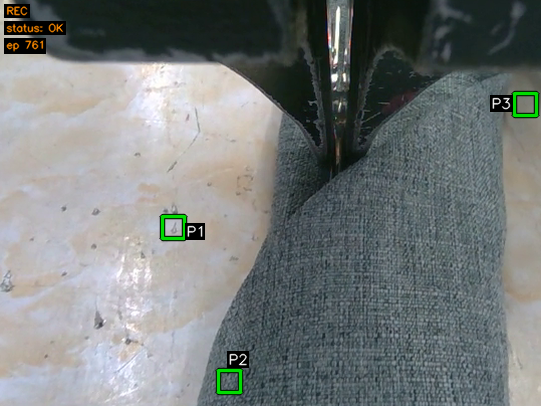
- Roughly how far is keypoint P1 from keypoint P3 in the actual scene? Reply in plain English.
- roughly 165 millimetres
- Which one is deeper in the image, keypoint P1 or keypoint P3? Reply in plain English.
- Looks like keypoint P3.
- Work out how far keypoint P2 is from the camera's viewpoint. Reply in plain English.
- 105 millimetres, roughly.
